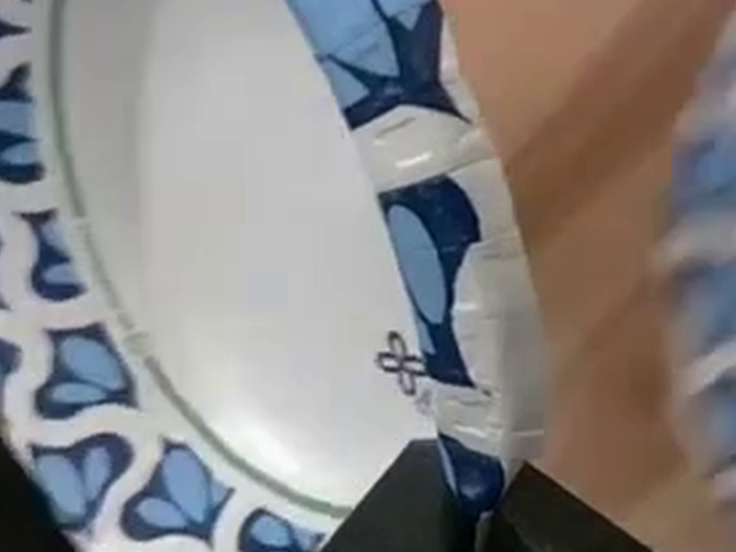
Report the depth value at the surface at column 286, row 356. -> Somewhere near 178 mm.
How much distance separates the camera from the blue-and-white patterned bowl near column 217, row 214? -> Roughly 181 mm.
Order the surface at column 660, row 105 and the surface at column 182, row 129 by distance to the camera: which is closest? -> The surface at column 182, row 129, I think.
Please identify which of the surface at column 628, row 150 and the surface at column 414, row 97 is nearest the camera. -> That would be the surface at column 414, row 97.
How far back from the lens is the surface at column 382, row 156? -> The depth is 90 mm.
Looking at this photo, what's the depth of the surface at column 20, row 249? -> It's roughly 190 mm from the lens.
